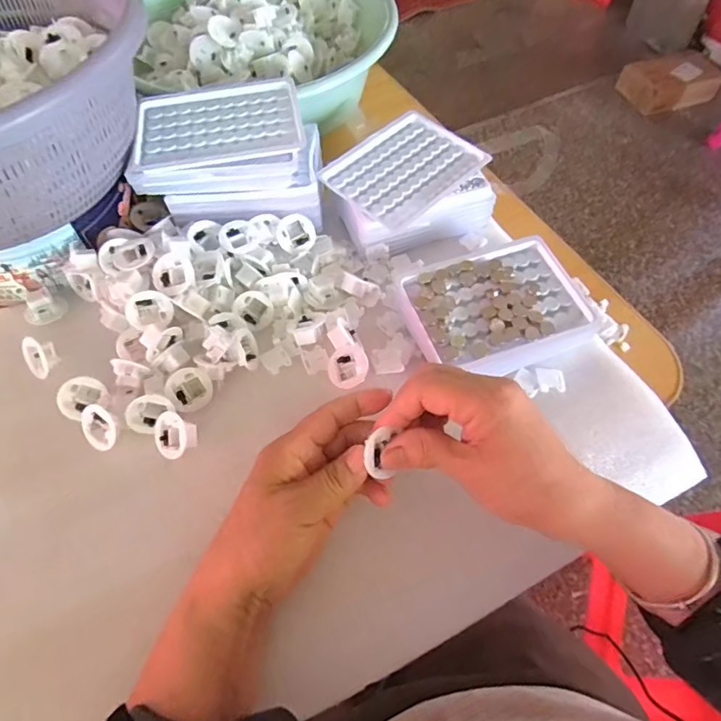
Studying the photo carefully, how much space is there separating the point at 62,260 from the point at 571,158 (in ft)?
5.537

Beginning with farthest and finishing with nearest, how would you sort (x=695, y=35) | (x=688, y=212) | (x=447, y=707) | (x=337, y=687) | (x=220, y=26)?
(x=695, y=35)
(x=688, y=212)
(x=220, y=26)
(x=447, y=707)
(x=337, y=687)

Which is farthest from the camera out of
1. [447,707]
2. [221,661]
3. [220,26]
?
[220,26]

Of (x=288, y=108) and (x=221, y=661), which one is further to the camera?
(x=288, y=108)

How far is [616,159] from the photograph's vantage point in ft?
5.482

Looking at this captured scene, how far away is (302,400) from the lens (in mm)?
374

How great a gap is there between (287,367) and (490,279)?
0.173 metres

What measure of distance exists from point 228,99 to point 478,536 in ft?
1.284

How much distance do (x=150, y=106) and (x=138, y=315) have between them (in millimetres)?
183

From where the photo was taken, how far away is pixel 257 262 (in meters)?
0.405

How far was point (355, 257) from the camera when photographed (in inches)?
17.32

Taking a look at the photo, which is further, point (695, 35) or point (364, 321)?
point (695, 35)

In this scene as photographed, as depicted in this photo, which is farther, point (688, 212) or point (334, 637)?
point (688, 212)

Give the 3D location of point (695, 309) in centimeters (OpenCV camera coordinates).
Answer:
(91.1, -13.9, 133.7)

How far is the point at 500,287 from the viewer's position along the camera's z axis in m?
0.382

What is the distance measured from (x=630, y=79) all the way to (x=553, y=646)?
205.4 cm

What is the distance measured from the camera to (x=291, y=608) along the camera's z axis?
0.298 metres

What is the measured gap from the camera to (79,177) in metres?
0.338

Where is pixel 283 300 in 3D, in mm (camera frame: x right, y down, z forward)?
(-63, -49, 402)

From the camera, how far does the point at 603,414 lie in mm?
368

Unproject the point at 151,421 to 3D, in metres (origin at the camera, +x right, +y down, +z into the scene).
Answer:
(-0.153, 0.044, 0.360)

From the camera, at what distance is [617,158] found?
1.679 meters

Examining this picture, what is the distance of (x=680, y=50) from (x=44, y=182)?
8.164 ft
